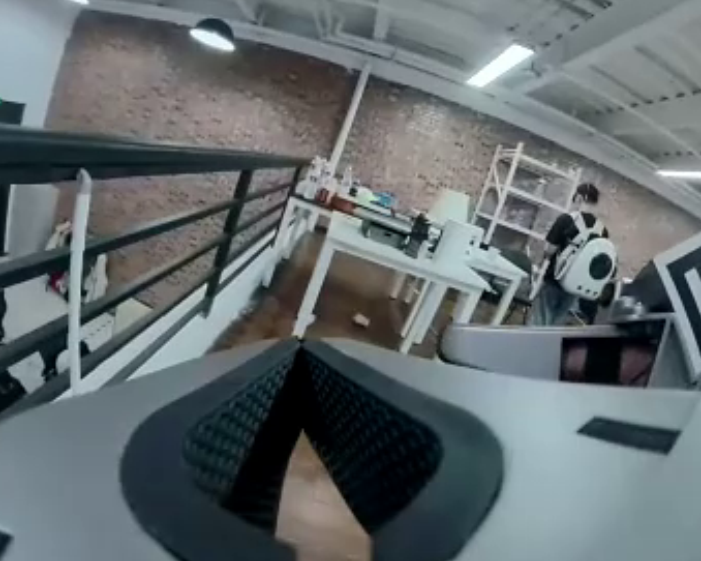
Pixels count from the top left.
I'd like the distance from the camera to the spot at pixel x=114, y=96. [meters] 3.724
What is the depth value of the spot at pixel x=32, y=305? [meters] 3.988
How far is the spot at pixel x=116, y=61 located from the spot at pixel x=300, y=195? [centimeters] 490.5
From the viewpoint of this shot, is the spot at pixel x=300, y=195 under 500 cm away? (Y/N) Y
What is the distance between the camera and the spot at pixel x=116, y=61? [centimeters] 350.5
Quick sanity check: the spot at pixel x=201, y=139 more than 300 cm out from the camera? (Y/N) Y
